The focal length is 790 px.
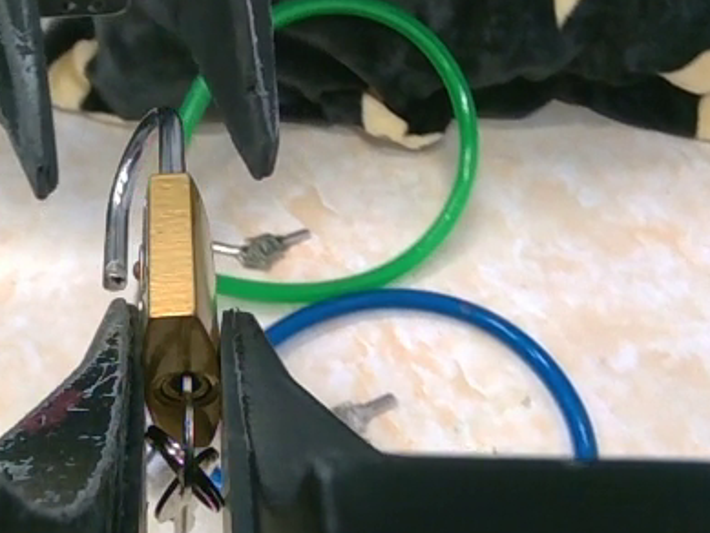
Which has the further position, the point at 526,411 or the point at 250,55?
the point at 526,411

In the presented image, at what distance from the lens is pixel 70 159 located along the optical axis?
0.505m

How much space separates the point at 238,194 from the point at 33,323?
16.0cm

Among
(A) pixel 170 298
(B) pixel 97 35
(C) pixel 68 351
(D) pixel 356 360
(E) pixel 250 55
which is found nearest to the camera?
(A) pixel 170 298

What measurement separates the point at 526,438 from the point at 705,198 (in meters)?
0.267

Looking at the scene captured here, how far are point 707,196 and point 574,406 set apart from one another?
0.237 meters

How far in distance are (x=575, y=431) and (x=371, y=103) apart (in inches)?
9.74

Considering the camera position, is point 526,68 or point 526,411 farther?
point 526,68

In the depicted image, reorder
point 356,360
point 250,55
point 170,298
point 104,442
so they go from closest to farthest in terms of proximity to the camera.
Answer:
point 104,442
point 170,298
point 250,55
point 356,360

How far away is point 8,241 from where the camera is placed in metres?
0.457

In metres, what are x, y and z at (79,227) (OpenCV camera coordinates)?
(-0.173, -0.024, 0.476)

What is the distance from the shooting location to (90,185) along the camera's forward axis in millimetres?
497

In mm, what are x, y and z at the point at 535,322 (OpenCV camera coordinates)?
(108, 33, 516)

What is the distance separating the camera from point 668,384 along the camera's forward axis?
0.513m

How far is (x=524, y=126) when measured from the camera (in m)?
0.625

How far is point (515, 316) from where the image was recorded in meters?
0.515

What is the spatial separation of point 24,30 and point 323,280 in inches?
13.24

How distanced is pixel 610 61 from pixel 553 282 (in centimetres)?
17.1

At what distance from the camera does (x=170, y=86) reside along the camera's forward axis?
0.511m

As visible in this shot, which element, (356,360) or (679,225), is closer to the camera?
(356,360)

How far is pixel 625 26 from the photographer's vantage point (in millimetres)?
561

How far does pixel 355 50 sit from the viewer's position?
526 millimetres

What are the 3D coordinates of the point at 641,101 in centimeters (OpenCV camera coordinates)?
(21.5, -12.7, 63.8)
